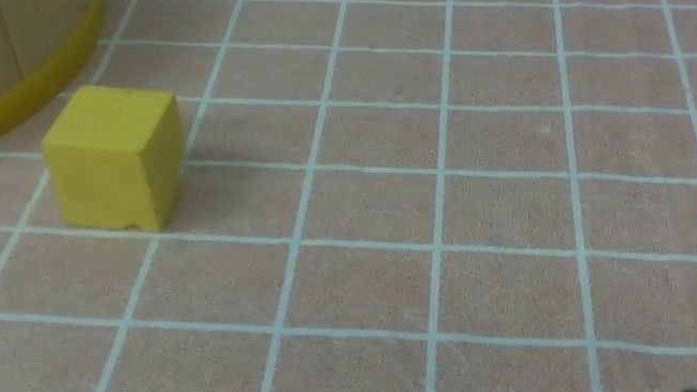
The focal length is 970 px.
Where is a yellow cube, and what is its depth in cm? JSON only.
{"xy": [115, 138], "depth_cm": 31.9}
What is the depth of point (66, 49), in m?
0.40
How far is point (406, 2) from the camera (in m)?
0.44
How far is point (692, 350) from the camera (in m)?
0.29
